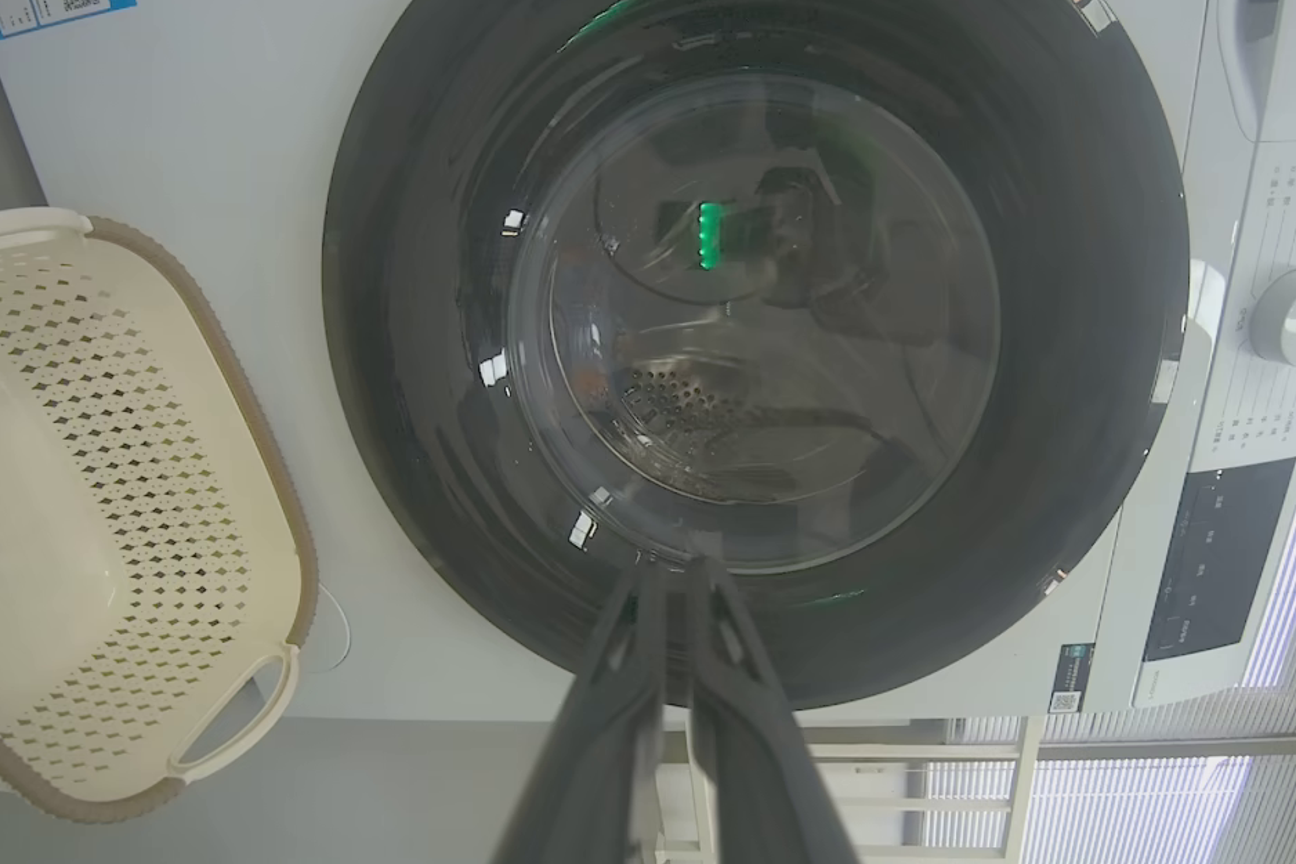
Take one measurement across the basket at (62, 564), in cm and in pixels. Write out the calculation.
Physical span ~ 29.0 cm
Edge pixels: (62, 210), (62, 816)
Span in pixels = 816 - 210 = 606 px
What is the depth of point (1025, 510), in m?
0.41
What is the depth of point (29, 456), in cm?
41.5
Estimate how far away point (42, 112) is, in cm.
38.6
